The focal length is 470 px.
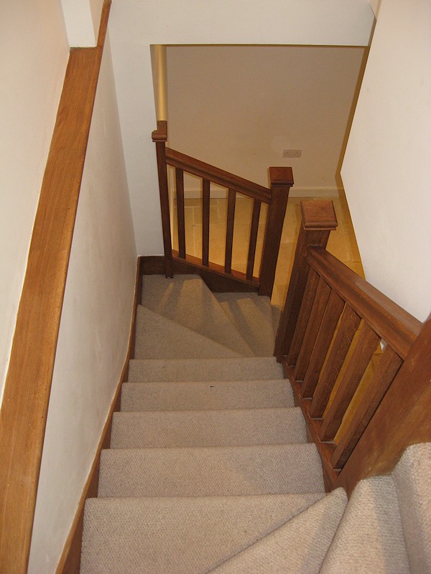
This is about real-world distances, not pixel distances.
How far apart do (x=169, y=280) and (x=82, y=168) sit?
1.95 metres

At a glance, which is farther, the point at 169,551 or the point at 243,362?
the point at 243,362

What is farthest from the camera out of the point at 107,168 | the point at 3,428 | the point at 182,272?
the point at 182,272

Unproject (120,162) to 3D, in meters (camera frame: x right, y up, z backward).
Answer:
(-0.52, 0.69, -2.56)

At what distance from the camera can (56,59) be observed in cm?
151

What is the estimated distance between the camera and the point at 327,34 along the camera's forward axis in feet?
7.47

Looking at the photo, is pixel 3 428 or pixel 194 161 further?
pixel 194 161

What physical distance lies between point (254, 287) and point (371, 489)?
229 centimetres

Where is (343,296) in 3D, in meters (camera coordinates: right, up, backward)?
(0.39, -0.03, -1.43)

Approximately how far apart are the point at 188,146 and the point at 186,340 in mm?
2289

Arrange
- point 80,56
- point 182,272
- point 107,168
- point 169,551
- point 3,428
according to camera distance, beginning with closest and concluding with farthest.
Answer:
point 3,428 → point 169,551 → point 80,56 → point 107,168 → point 182,272

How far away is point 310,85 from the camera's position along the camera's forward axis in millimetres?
4008

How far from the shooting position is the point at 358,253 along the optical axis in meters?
4.30

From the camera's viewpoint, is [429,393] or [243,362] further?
[243,362]

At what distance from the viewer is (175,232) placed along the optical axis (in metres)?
4.28

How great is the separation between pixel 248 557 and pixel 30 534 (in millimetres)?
601

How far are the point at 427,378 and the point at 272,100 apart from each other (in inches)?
142

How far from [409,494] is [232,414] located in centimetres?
92

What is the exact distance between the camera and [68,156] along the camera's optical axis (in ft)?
4.50

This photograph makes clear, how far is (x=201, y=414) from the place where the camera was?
1.97 meters

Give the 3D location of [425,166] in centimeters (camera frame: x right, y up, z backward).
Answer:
(52, 30, -115)

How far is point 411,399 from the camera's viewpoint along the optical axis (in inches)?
41.6

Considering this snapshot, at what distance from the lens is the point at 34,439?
100 cm
